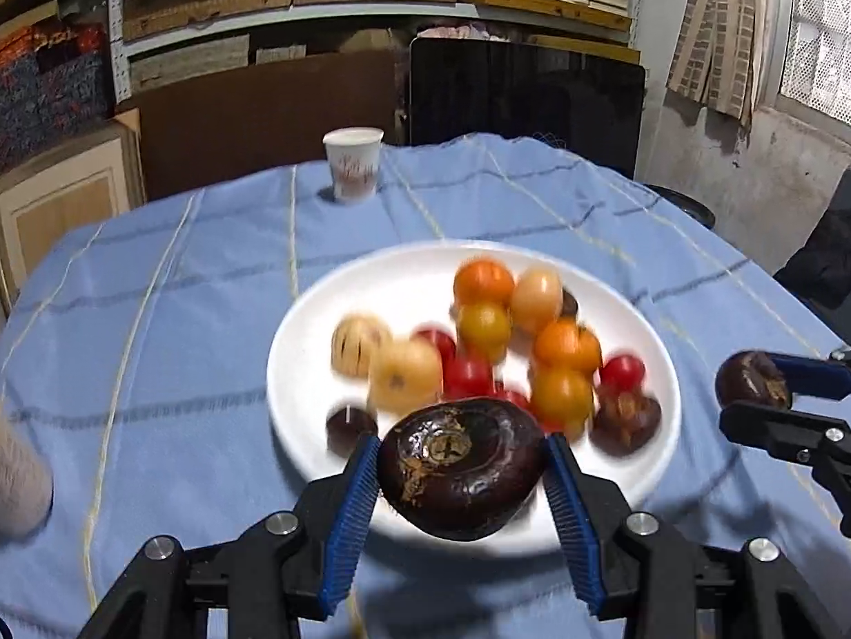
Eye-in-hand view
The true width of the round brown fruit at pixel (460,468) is 45 millimeters.
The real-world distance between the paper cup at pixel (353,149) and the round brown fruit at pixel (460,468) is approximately 444 millimeters.
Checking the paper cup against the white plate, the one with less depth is the white plate.
